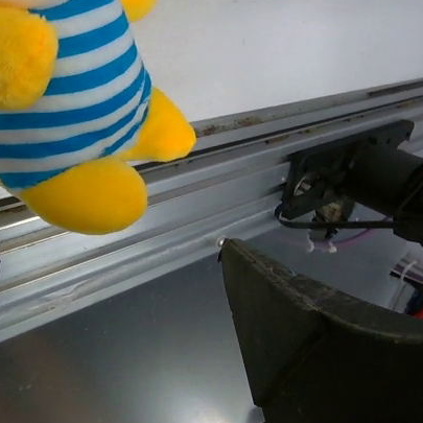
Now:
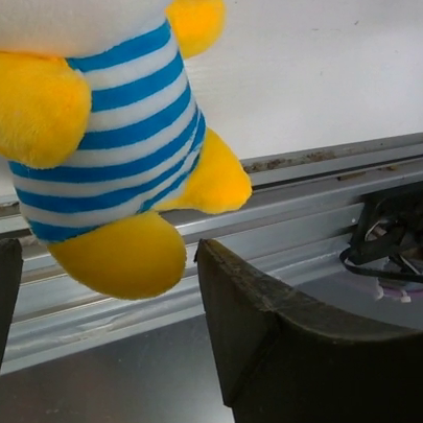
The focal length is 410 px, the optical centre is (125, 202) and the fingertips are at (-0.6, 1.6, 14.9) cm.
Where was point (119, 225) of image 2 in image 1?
[85, 167]
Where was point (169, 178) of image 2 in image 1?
[124, 126]
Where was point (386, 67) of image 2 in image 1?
[297, 37]
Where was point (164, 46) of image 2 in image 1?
[112, 2]
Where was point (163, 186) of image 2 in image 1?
[120, 134]
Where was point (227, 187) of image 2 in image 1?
[175, 135]
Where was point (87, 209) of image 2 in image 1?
[55, 153]
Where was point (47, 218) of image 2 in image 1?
[17, 167]
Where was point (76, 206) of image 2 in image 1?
[45, 150]
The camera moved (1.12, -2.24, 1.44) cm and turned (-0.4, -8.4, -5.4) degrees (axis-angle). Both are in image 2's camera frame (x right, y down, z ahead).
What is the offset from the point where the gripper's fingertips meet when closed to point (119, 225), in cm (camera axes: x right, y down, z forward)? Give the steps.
Match in image 1: (85, 167)
Lens distortion: small
Without the rotation = (85, 167) rotated by (0.4, 8.4, 5.4) degrees = (149, 163)
Parallax in y = 163 - 225 = -62 px
Pixels from centre = 163 - 202 = -39 px
Depth = (focal length × move down - pixels from centre × move ahead) / parallax = (410 × (-2.24) - (-39) × 1.44) / (-62) = (-918.4 - (-56.16)) / (-62) = -862.24 / (-62) = 13.9 cm
Right of the camera = (x - centre x) × depth / focal length = (119 - 125) × 13.9 / 410 = -0.2 cm
Down from the camera = (y - centre y) × depth / focal length = (225 - 202) × 13.9 / 410 = 0.8 cm
Offset = (right, down, depth) - fingertips = (-0.2, 0.8, 13.9) - (-0.6, 1.6, 14.9) = (0.4, -0.8, -1.0) cm
If I closed now, would that point be between the fingertips? maybe
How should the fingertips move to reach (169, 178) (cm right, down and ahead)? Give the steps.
Match in image 1: (124, 126)
Lens distortion: small
Without the rotation = (124, 126) rotated by (0.4, 8.4, 5.4) degrees = (192, 125)
Parallax in y = 125 - 178 = -53 px
Pixels from centre = 125 - 202 = -77 px
Depth = (focal length × move down - pixels from centre × move ahead) / parallax = (410 × (-2.24) - (-77) × 1.44) / (-53) = (-918.4 - (-110.88)) / (-53) = -807.52 / (-53) = 15.2 cm
Right of the camera = (x - centre x) × depth / focal length = (169 - 125) × 15.2 / 410 = 1.6 cm
Down from the camera = (y - centre y) × depth / focal length = (178 - 202) × 15.2 / 410 = -0.9 cm
Offset = (right, down, depth) - fingertips = (1.6, -0.9, 15.2) - (-0.6, 1.6, 14.9) = (2.2, -2.5, 0.3) cm
If I closed now, would that point be between the fingertips? no
